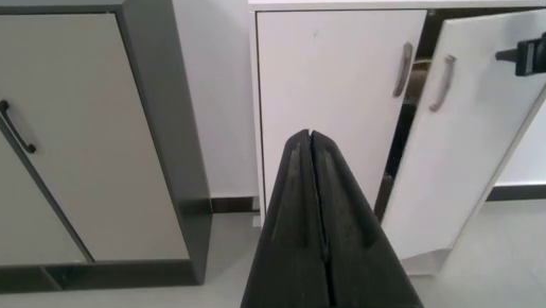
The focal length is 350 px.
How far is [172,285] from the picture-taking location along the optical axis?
1083 millimetres

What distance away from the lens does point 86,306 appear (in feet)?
3.44

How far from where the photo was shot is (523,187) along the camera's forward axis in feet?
4.19

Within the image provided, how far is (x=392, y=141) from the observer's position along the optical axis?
727 mm

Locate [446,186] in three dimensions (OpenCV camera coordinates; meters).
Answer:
(0.410, 0.077, 0.816)

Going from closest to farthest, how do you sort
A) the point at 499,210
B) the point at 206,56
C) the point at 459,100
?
the point at 459,100 → the point at 206,56 → the point at 499,210

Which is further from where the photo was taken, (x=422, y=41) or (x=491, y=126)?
(x=491, y=126)

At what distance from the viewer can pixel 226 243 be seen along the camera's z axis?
118.8cm

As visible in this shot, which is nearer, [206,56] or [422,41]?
[422,41]

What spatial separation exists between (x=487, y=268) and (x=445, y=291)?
0.561 ft

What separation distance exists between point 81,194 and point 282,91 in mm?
514

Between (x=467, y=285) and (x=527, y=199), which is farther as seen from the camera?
(x=527, y=199)

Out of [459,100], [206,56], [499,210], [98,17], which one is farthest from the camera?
[499,210]

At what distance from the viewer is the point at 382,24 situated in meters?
0.55

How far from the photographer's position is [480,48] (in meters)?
0.58

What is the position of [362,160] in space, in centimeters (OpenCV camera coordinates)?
(18.9, 1.5, 74.6)

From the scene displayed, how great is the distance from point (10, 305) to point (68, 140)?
0.72 metres

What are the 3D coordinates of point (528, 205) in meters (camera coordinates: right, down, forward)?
(0.934, 0.189, 1.252)

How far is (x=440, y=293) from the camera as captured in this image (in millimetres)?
1050

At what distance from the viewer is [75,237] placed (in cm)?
89.1

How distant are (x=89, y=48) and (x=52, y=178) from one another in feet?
1.13

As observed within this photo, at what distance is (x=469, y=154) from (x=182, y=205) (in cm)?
66.6

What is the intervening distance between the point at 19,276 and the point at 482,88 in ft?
4.25
